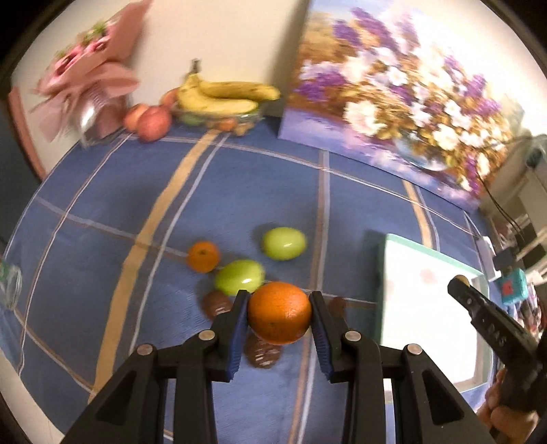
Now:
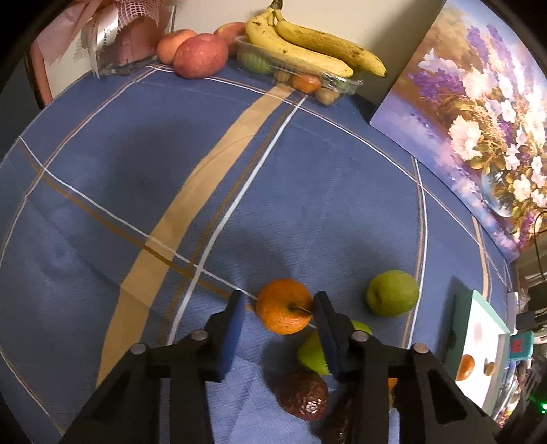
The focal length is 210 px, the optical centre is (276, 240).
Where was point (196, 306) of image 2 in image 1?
[161, 266]
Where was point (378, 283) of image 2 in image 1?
[265, 236]
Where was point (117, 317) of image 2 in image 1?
[121, 280]
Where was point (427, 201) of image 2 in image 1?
[332, 180]
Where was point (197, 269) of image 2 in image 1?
[161, 248]
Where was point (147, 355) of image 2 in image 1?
on the gripper
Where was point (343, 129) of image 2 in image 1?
[253, 150]
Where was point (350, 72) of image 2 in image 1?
[254, 106]
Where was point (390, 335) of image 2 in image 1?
[294, 275]
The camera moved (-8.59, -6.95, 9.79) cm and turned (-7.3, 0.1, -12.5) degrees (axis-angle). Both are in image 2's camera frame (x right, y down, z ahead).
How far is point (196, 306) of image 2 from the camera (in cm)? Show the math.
Match in image 1: (161, 266)
Lens distortion: too large to triangulate
Depth ≈ 12.3 cm
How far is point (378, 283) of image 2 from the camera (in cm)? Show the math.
Match in image 1: (265, 236)
Lens distortion: too large to triangulate
Depth ≈ 14.2 cm
